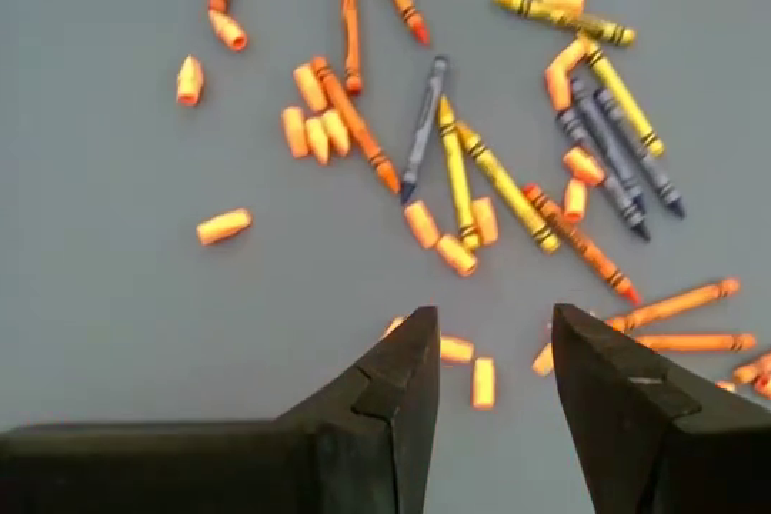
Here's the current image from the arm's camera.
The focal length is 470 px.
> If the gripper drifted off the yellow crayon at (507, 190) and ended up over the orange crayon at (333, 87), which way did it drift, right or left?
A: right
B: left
B
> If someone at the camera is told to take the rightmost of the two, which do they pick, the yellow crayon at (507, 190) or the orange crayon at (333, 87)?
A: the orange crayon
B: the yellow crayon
B
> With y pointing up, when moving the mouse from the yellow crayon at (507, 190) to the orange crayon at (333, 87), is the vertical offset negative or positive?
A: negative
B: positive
B
